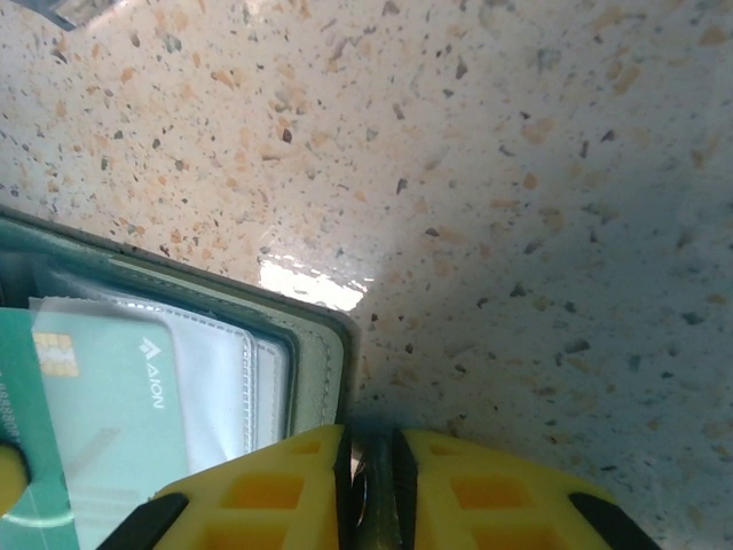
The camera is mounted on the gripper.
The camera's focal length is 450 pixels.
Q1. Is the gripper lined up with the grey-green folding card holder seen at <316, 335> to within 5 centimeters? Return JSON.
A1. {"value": true}

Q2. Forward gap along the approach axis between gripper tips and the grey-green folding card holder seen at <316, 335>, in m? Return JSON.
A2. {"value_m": 0.005}

